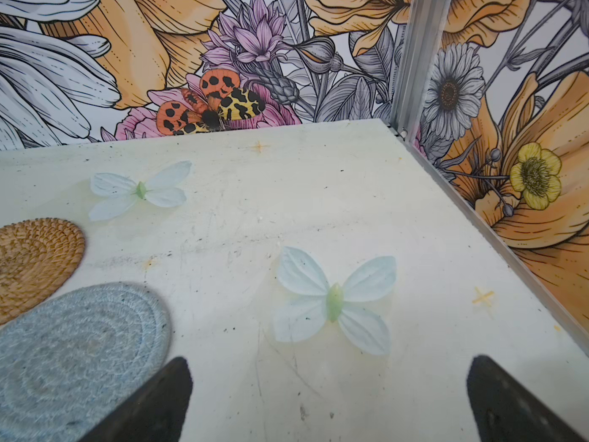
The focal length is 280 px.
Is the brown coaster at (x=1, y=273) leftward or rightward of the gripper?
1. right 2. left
2. left

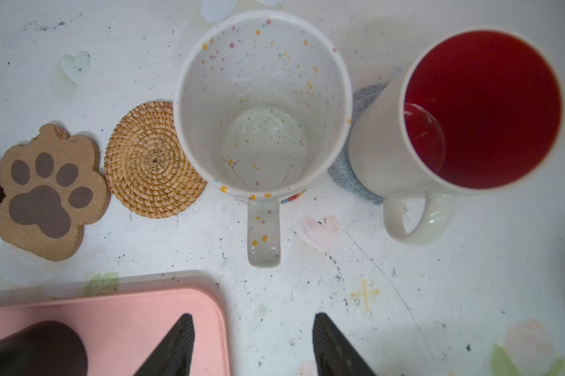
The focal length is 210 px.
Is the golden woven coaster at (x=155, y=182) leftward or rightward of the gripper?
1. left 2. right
1. left

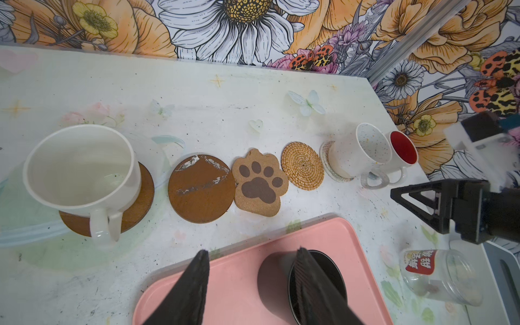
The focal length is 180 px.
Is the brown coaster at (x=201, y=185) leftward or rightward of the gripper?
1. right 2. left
2. left

